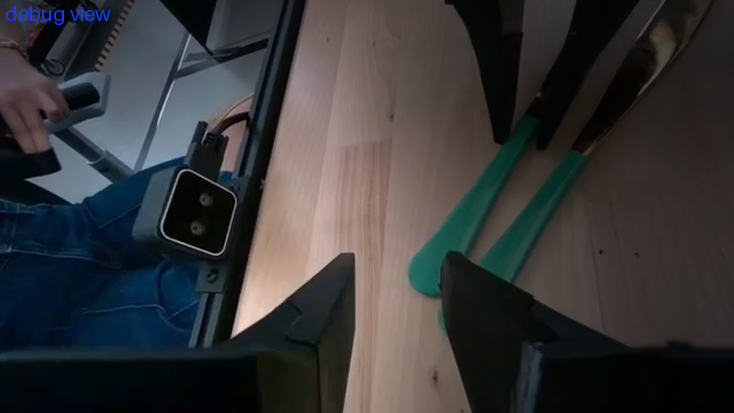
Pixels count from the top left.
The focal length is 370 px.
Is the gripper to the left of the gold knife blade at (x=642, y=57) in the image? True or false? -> true
